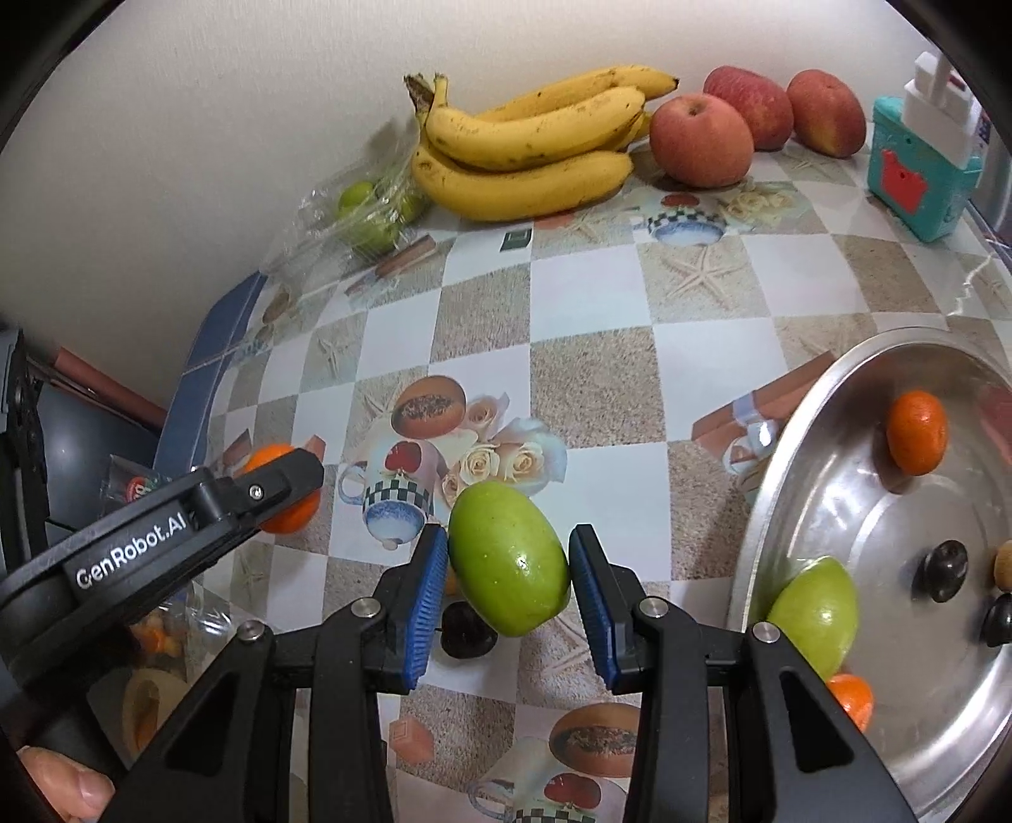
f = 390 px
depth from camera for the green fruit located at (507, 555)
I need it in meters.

Close to 0.107 meters.

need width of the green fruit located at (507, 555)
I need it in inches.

I'd estimate 1.3 inches.

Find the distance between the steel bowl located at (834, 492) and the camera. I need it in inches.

I'd say 4.7 inches.

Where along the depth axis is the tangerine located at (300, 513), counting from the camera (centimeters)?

Estimated at 13.9 centimeters.

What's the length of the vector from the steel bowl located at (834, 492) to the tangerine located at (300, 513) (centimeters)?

They're about 22.3 centimeters apart.

